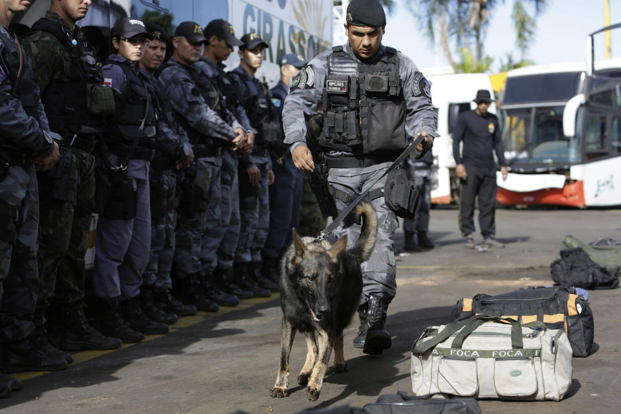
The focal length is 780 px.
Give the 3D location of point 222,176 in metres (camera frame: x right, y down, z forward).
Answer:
(-0.83, -0.29, 7.39)

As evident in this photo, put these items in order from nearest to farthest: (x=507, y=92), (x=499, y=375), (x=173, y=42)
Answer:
(x=499, y=375), (x=173, y=42), (x=507, y=92)

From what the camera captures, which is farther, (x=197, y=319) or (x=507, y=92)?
(x=507, y=92)

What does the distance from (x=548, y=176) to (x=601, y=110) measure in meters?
2.33

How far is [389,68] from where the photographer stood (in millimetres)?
5453

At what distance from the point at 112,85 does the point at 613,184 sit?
17.2m

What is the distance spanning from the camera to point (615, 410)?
12.9 ft

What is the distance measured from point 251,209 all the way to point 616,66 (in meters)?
16.5

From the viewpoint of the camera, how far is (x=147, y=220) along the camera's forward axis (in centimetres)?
615

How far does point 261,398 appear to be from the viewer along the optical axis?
4.27 metres

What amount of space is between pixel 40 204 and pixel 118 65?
4.68ft

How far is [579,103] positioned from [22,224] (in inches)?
664

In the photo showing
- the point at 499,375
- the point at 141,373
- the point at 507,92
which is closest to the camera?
the point at 499,375

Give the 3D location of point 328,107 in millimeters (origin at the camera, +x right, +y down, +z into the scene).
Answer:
(125, -699, 5512)

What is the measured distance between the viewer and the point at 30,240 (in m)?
4.70

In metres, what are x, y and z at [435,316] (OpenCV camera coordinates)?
(1.05, 0.93, 6.61)

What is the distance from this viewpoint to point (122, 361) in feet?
17.0

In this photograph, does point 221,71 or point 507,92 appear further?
point 507,92

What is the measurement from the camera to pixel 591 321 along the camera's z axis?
5145 millimetres

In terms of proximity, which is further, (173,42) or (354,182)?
(173,42)

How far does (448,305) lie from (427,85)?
244cm

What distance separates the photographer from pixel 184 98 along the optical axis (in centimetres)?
688

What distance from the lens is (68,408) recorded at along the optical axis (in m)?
4.11
